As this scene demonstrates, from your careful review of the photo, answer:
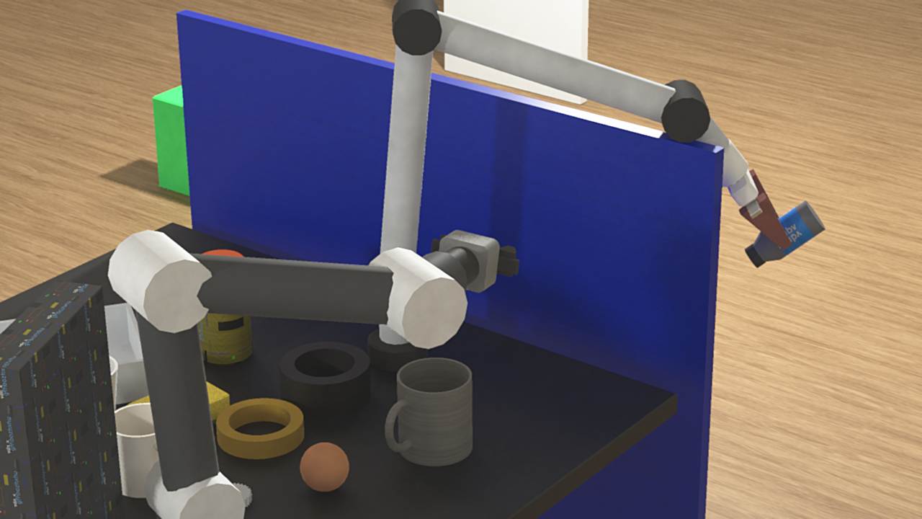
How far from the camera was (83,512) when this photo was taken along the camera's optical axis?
2.141 m

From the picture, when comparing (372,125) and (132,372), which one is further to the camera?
(372,125)

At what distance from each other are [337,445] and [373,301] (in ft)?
1.443

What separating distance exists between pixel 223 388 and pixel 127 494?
0.887 ft

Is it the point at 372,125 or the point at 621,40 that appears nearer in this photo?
the point at 372,125

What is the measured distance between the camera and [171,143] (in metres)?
4.965

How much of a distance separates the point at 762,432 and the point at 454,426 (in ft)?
5.538

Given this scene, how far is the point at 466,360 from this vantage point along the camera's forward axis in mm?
2596

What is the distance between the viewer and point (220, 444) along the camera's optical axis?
2401mm

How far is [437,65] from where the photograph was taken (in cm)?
586.5

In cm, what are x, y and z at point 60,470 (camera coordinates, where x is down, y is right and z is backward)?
(22.0, -41.8, -207.3)

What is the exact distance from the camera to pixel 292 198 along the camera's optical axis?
2899 millimetres

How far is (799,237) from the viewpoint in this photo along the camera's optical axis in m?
2.524

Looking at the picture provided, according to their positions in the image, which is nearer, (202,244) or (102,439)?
(102,439)

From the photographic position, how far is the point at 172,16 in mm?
6304

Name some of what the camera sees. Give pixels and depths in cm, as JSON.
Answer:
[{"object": "ball", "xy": [324, 467], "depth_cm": 227.6}]

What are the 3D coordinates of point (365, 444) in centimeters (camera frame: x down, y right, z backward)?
(22.4, -11.6, -240.5)

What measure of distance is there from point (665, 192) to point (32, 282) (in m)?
2.427
